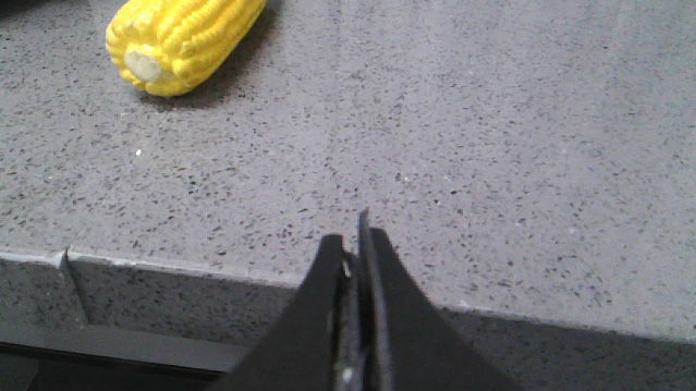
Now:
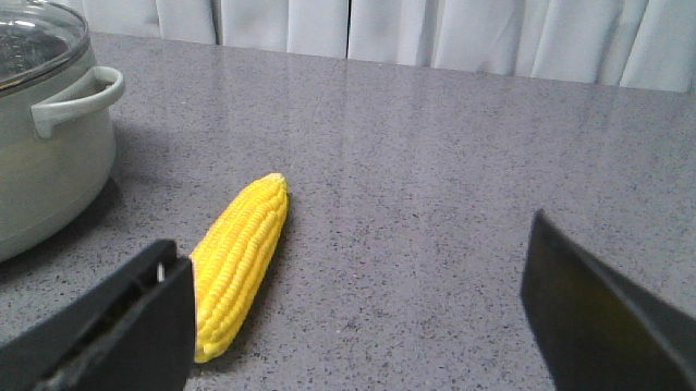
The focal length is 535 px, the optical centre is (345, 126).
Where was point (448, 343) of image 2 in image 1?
[471, 90]
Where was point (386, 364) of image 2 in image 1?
[398, 105]
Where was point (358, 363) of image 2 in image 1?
[365, 104]
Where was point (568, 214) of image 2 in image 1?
[604, 1]
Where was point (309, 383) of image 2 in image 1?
[306, 118]
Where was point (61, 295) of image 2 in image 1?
[4, 49]
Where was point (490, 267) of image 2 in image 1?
[518, 37]
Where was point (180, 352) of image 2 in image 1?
on the gripper
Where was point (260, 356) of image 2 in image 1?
[247, 97]
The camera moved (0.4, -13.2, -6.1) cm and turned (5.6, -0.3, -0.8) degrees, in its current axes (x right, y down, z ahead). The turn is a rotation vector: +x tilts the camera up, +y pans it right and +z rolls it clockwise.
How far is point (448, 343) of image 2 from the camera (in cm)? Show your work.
Match in image 1: (471, 90)
Lens distortion: small
Corrected for the turn = (471, 90) rotated by (-5.6, 0.3, 0.8) degrees = (474, 144)
Disparity in y = 144 − 343 = -199 px
Pixels from centre = 144 − 126 = 18 px
Depth = (focal length × move down − pixels from centre × move ahead) / disparity = (535 × (-13.2) − 18 × (-6.1)) / (-199) = (-7062 − (-109.8)) / (-199) = -6952.2 / (-199) = 34.9 cm
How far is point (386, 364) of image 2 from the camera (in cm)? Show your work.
Match in image 1: (398, 105)
Lens distortion: small
Corrected for the turn = (398, 105) rotated by (-5.6, 0.3, 0.8) degrees = (401, 158)
Disparity in y = 158 − 364 = -206 px
Pixels from centre = 158 − 126 = 32 px
Depth = (focal length × move down − pixels from centre × move ahead) / disparity = (535 × (-13.2) − 32 × (-6.1)) / (-206) = (-7062 − (-195.2)) / (-206) = -6866.8 / (-206) = 33.3 cm
